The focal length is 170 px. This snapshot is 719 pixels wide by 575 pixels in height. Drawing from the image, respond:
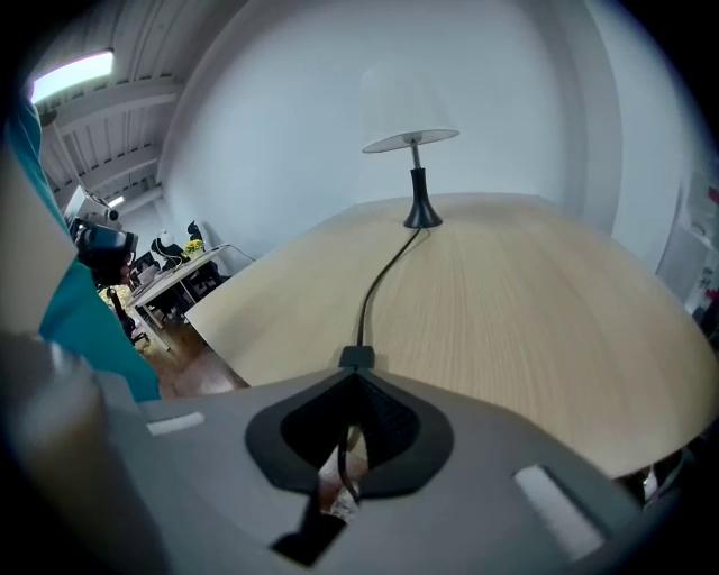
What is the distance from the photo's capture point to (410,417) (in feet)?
0.195

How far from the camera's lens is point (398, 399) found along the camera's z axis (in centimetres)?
6.9

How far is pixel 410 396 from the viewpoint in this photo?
70mm

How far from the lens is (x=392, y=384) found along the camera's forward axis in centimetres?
8.2

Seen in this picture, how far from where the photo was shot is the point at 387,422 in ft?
0.237

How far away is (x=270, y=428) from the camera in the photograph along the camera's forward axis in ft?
0.147

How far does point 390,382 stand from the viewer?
0.278 ft
